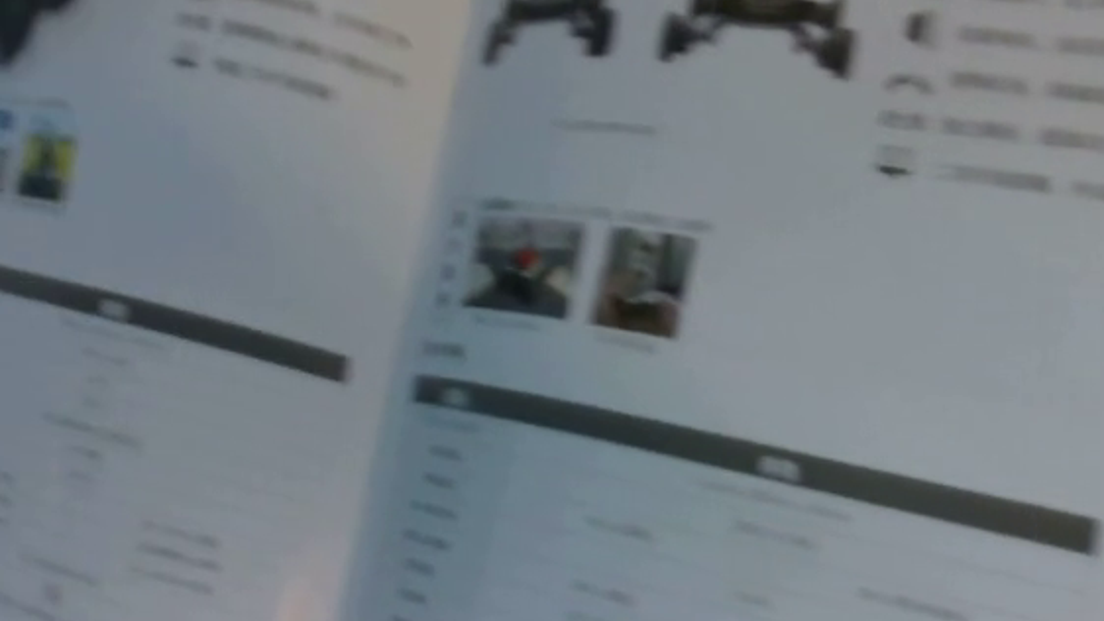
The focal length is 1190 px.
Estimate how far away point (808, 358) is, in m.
0.279
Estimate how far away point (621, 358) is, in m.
0.298
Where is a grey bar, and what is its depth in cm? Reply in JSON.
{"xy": [1002, 515], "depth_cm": 25.9}
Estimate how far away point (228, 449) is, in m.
0.339
